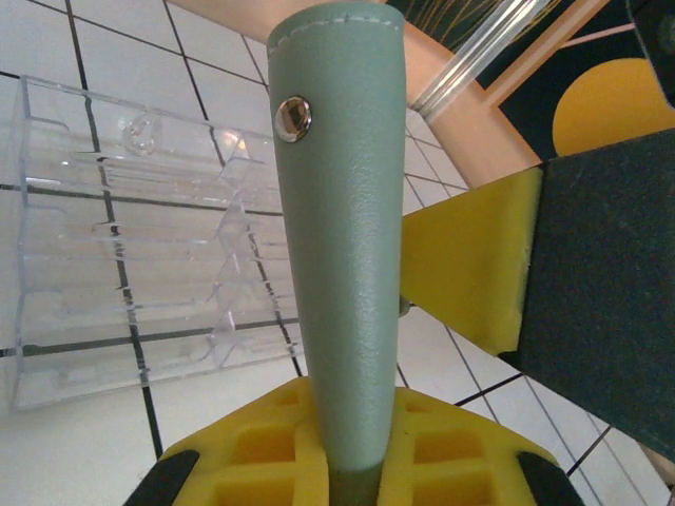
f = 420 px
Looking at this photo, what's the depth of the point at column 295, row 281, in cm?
About 6.6 cm.
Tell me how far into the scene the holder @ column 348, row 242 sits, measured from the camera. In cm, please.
Roughly 5.9 cm from the viewpoint.
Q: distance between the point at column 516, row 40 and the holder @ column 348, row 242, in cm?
Looks like 83.5 cm.
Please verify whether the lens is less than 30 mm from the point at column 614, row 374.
No.
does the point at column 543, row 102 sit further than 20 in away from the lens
Yes.
